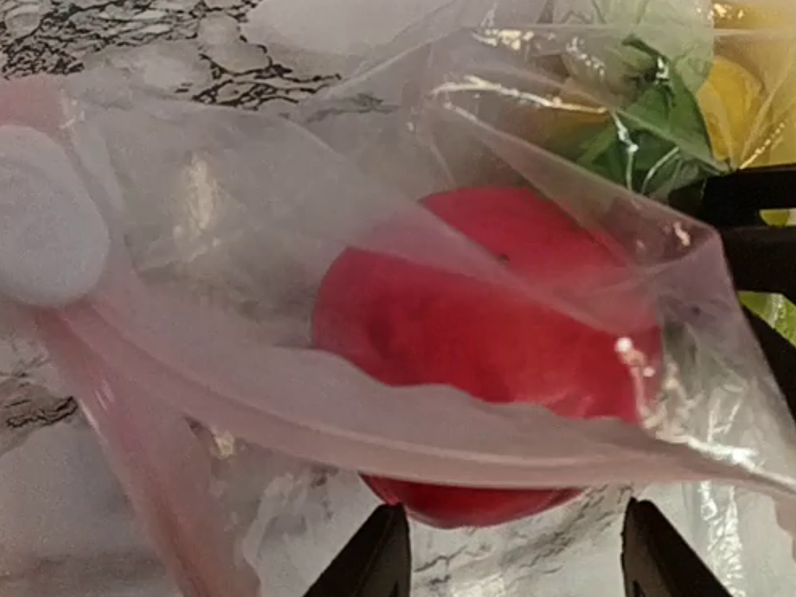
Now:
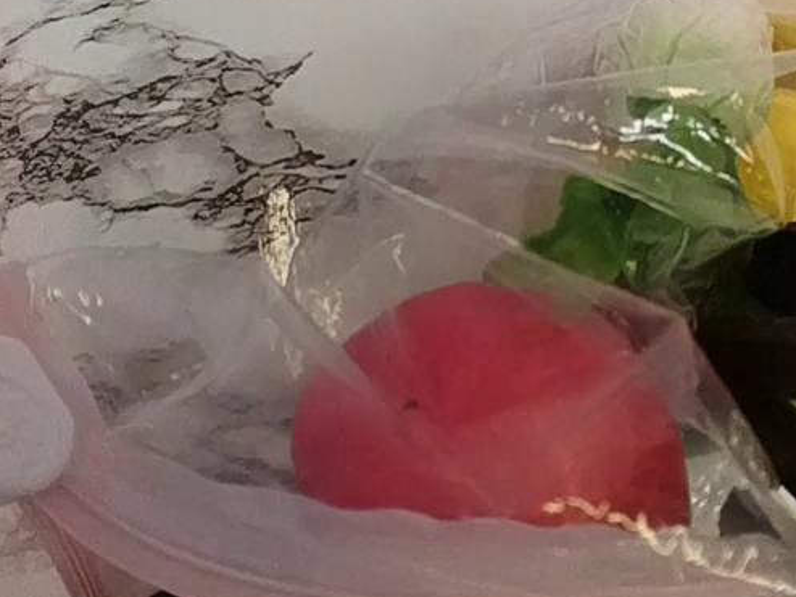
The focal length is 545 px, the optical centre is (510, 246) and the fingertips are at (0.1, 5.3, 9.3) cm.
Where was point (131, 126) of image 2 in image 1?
[115, 29]
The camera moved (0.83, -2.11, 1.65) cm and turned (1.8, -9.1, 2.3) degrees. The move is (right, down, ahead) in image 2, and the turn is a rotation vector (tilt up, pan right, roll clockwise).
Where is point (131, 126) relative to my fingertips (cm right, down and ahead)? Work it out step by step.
In image 1: (115, 29)
Lens distortion: too large to triangulate
Estimated depth ≈ 12.2 cm
Right of the camera ≈ -10.4 cm
Down from the camera ≈ -3.3 cm
Offset = (right, down, depth) − fingertips = (-10.4, -3.3, 12.2) − (0.1, 5.3, 9.3) = (-10.5, -8.6, 2.9) cm
Between the fingers? no
